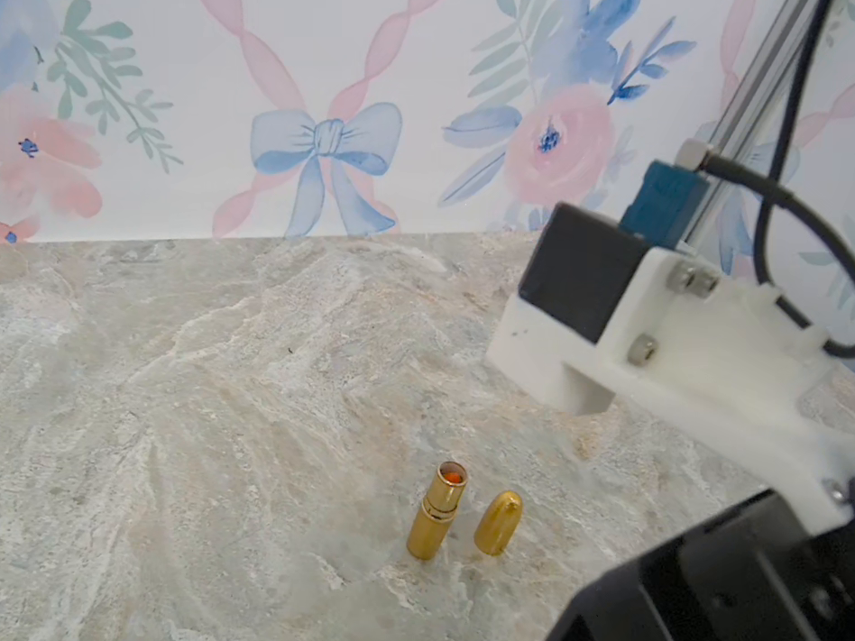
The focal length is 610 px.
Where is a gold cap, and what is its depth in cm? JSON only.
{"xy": [493, 534], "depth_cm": 34.9}
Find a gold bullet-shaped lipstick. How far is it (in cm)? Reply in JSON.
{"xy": [439, 504], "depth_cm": 31.6}
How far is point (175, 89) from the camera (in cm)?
46.9
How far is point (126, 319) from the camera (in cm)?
43.2
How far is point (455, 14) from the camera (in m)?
0.518
